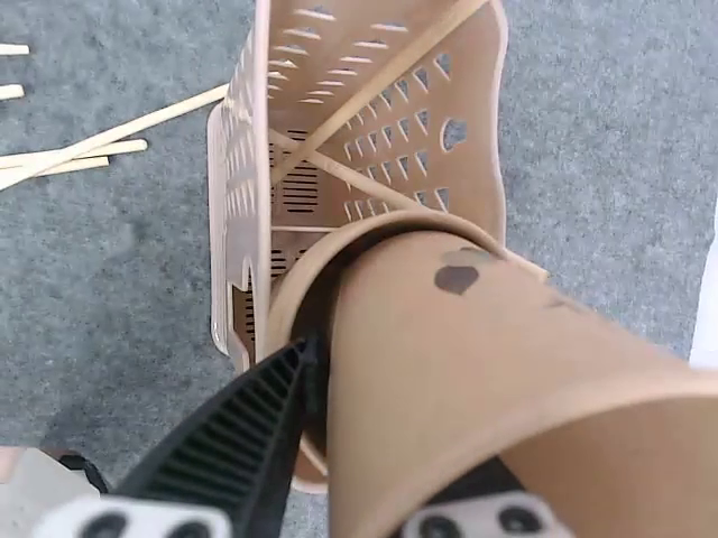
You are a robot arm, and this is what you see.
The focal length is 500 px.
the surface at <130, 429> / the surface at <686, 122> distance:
18 in.
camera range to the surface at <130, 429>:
10 in.
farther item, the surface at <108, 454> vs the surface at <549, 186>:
The surface at <549, 186>.
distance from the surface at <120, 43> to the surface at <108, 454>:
8 in.
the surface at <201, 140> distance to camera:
11 in.
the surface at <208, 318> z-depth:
11 in.
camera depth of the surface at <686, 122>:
16 in.
